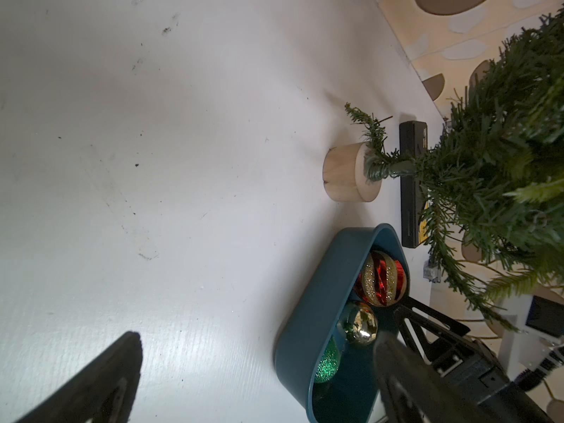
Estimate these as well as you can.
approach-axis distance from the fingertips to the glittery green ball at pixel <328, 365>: 106 mm
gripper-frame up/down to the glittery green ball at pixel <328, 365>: Down 184 mm
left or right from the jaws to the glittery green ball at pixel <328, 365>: Right
